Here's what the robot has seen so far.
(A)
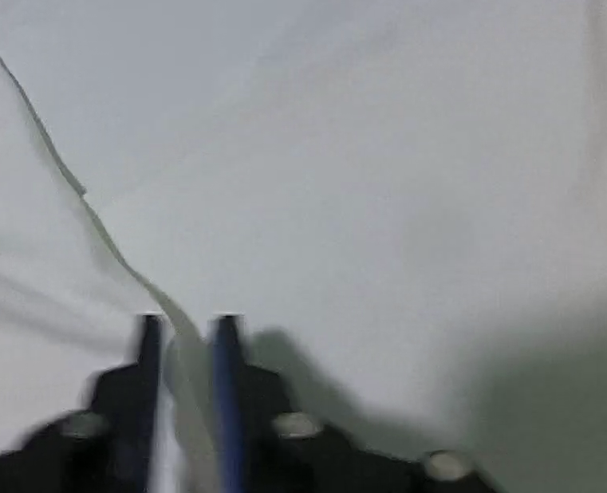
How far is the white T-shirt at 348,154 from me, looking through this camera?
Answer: Depth: 0.150 metres.
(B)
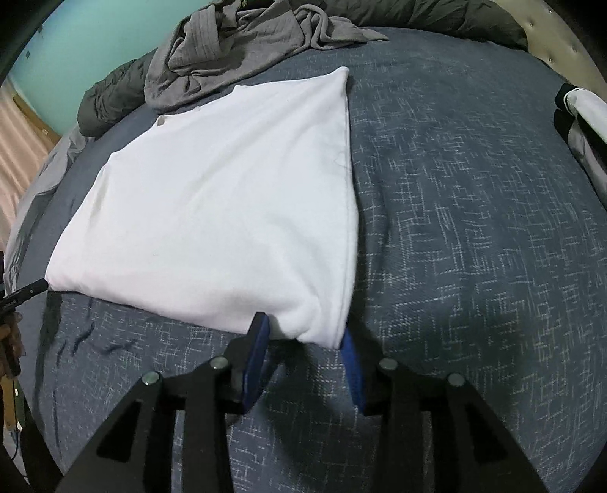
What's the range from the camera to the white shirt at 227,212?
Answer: Looks like 0.163 metres.
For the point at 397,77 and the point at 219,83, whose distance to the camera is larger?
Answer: Farther: the point at 219,83
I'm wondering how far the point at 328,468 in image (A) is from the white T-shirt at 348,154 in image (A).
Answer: Estimated: 0.099 metres.
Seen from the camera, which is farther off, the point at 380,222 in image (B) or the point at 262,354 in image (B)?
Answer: I'd go with the point at 380,222 in image (B).
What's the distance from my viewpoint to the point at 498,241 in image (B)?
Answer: 0.108 metres from the camera.
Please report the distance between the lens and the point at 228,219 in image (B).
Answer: Approximately 0.159 metres.
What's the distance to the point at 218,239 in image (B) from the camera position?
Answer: Looks like 0.153 metres.
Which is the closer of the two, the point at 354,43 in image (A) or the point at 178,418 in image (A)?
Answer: It's the point at 178,418 in image (A).
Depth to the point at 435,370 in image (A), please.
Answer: It's 0.124 metres away.
